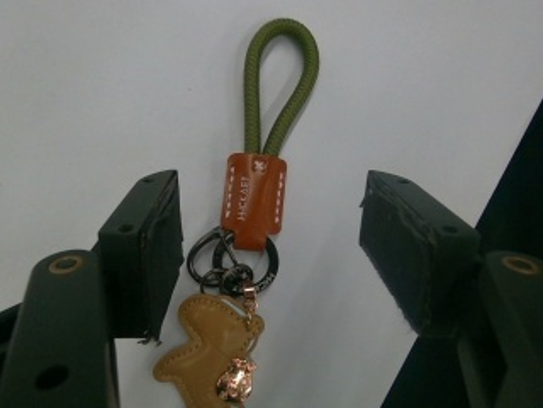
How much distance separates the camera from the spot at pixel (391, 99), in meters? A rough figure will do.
0.18 m

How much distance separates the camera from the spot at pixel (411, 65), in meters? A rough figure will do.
0.19 m

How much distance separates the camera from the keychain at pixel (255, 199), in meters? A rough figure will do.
0.15 m

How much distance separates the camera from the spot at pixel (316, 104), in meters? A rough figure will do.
0.18 m

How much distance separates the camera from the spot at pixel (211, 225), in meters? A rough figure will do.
0.16 m

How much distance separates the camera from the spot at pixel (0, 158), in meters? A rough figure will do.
0.14 m

